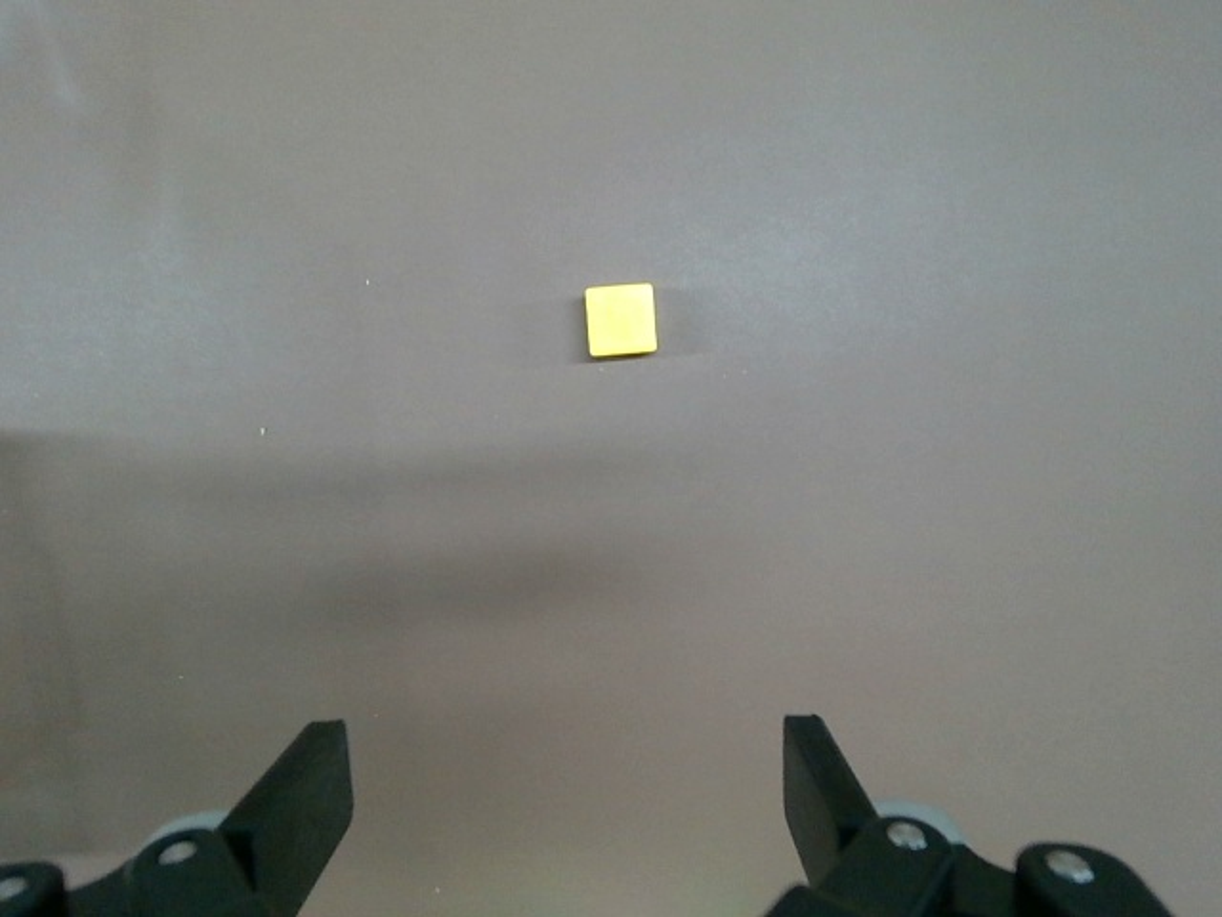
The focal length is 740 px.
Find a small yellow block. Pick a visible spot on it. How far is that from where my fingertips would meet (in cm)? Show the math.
Where the fingertips would meet: at (567, 730), depth ≈ 16.4 cm
Small yellow block: at (621, 325), depth ≈ 55.2 cm
Ahead = object depth − fingertip depth = 55.2 − 16.4 = 38.8 cm
Right of the fingertips ≈ 1.5 cm
Down from the fingertips ≈ -16.1 cm
Distance = √(ahead² + right² + down²) = √(38.8² + 1.5² + (-16.1)²) = 42.0 cm
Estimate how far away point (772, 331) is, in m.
0.587
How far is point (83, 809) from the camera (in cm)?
68.3
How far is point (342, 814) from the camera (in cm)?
14.8
